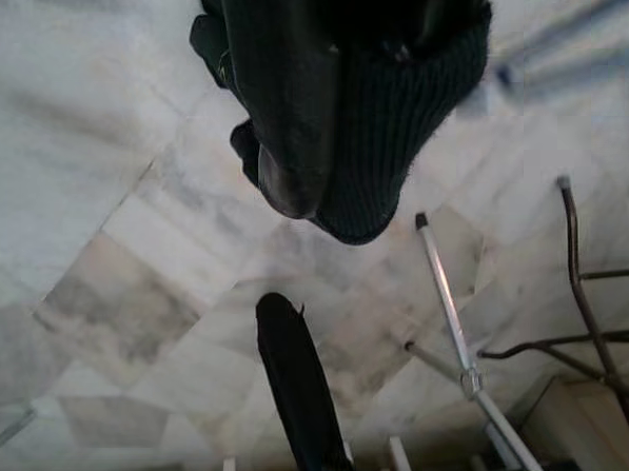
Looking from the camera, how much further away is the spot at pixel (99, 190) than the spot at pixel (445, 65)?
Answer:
Approximately 71.8 cm.
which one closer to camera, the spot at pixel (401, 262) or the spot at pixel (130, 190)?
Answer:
The spot at pixel (130, 190).
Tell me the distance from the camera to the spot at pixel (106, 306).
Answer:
Approximately 94.0 cm.
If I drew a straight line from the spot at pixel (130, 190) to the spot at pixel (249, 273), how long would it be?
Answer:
Approximately 30.3 cm.
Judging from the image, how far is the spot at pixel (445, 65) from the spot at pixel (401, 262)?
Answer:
Approximately 94.7 cm.
